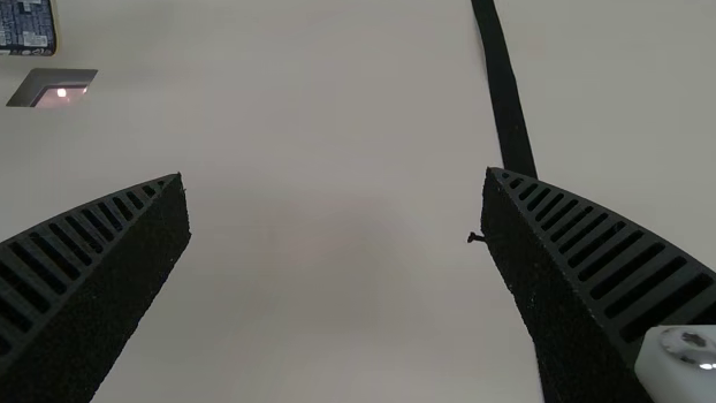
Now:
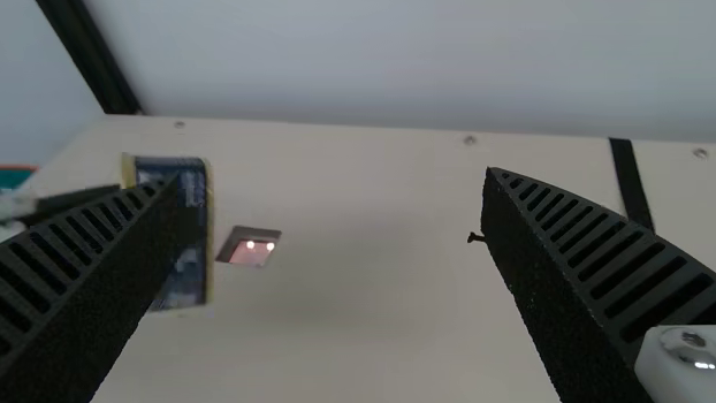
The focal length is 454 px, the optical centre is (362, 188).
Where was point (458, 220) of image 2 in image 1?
[309, 47]
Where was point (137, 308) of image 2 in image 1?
on the gripper
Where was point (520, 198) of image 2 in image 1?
on the gripper
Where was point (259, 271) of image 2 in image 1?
[69, 113]
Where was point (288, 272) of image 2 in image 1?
[107, 111]
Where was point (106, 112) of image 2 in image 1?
out of view
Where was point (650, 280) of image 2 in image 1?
on the gripper
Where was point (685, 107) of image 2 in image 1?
out of view
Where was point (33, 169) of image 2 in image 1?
out of view
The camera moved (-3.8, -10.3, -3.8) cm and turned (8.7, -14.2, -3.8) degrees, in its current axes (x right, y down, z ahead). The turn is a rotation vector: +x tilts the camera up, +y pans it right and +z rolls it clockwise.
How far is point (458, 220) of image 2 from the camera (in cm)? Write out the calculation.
In image 1: (309, 47)
Lens distortion: small
With the camera's turn undone = (309, 47) rotated by (-8.7, 14.2, 3.8) degrees = (429, 120)
Shift in y = 120 - 220 = -100 px
Pixels from centre = 120 - 188 = -68 px
Depth = (focal length * move down - pixels from centre * move ahead) / shift = (454 * (-10.3) - (-68) * (-3.8)) / (-100) = (-4676.2 - 258.4) / (-100) = -4934.6 / (-100) = 49.3 cm
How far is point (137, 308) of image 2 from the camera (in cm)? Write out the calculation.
In image 1: it moves with the camera, so can't triangulate
Depth by eye: about 9.8 cm
